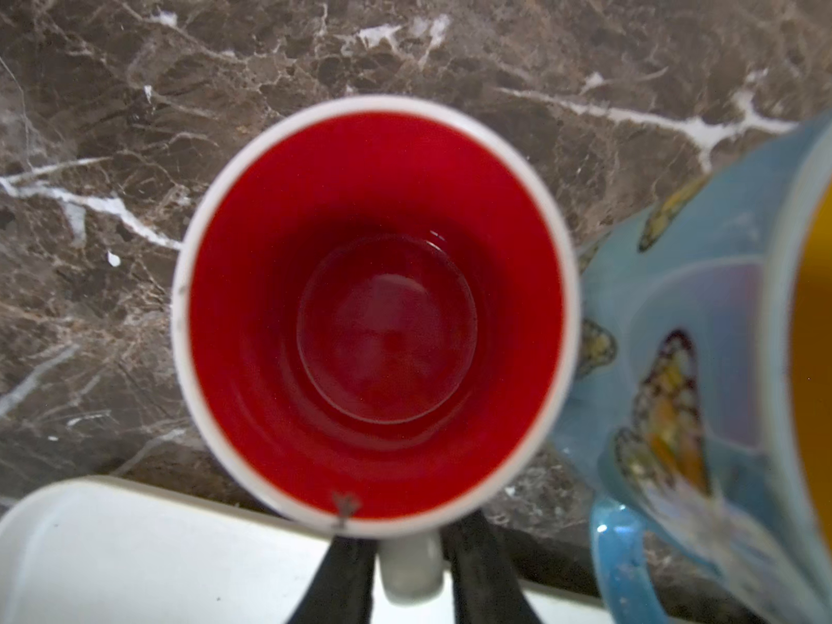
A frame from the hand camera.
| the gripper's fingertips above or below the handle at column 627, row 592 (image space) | above |
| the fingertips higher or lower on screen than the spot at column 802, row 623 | higher |
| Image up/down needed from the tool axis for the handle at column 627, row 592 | down |
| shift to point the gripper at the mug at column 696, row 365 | right by 4.0 cm, up by 5.9 cm |
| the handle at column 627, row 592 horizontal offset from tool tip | right by 7.2 cm |
